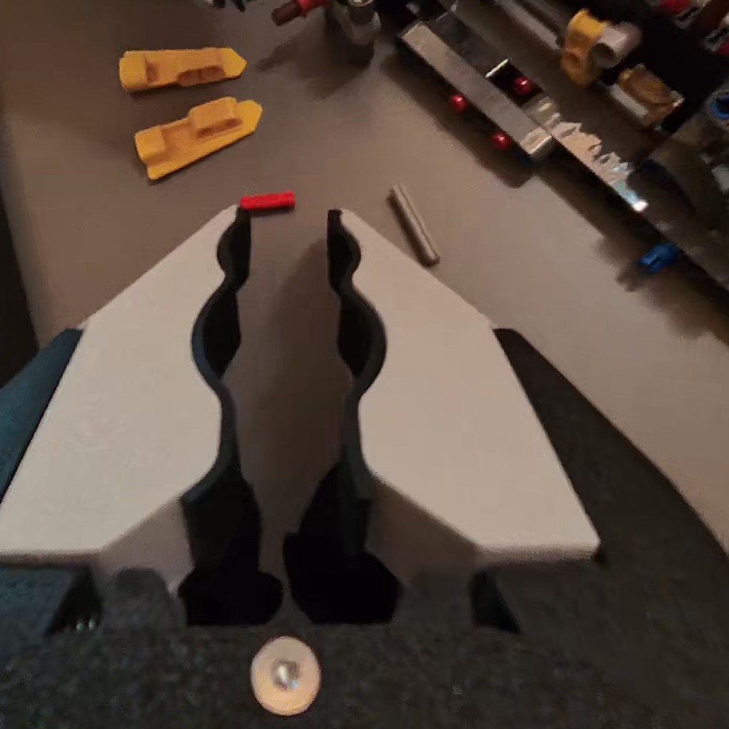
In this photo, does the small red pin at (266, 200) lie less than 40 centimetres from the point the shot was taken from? yes
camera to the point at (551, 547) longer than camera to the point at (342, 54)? no
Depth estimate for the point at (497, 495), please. 7.4 centimetres
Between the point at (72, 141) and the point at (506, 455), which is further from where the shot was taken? the point at (72, 141)
